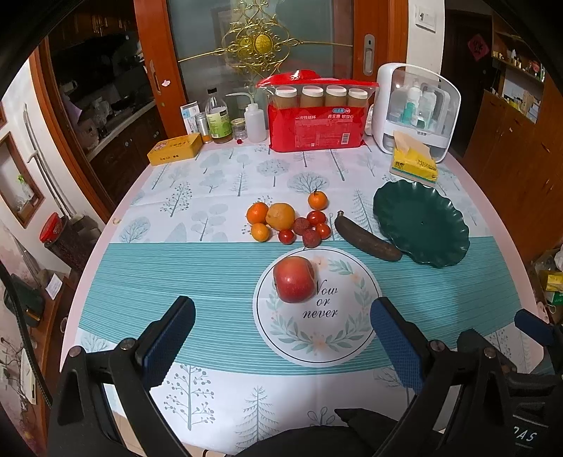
In camera directions, the red apple at (x=294, y=278) must be moved to the empty green plate at (x=422, y=225) by 0.283 m to the right, 0.081 m up and 0.105 m forward.
For the blackened banana to be centred across the width of the image, it must move to the left.
